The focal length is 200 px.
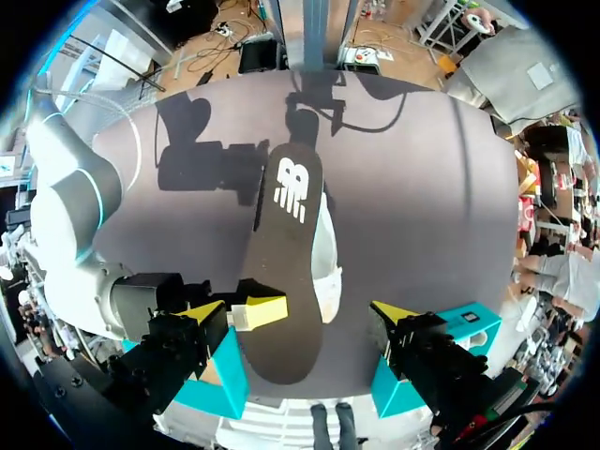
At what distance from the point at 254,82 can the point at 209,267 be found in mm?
471

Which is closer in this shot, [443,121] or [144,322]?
[144,322]

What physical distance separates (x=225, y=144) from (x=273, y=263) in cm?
35.4

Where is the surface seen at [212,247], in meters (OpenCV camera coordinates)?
(-0.203, 0.043, 0.437)

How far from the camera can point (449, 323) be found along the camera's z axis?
0.368 meters

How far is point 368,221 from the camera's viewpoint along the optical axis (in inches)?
16.35

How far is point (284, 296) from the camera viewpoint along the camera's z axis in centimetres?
17.7

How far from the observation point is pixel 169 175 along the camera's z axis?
0.420m

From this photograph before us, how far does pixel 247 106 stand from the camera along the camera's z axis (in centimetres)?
39.2

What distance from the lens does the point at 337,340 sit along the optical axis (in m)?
0.454

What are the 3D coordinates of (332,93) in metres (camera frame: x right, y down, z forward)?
(0.079, -0.320, 0.381)

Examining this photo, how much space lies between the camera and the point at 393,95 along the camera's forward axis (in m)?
0.372

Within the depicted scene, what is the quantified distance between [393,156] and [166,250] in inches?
24.19

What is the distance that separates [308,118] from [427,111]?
0.327 m

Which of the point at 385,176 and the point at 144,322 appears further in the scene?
the point at 385,176

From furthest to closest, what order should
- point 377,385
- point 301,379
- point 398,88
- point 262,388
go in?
1. point 262,388
2. point 377,385
3. point 398,88
4. point 301,379

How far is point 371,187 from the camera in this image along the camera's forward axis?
406 millimetres

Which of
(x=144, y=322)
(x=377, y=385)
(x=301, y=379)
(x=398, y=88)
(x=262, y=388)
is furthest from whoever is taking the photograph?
(x=262, y=388)

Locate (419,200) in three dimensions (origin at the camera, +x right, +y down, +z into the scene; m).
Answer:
(0.286, -0.070, 0.404)

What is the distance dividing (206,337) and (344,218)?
376mm

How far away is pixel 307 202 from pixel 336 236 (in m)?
0.256

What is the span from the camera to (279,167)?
0.593 ft
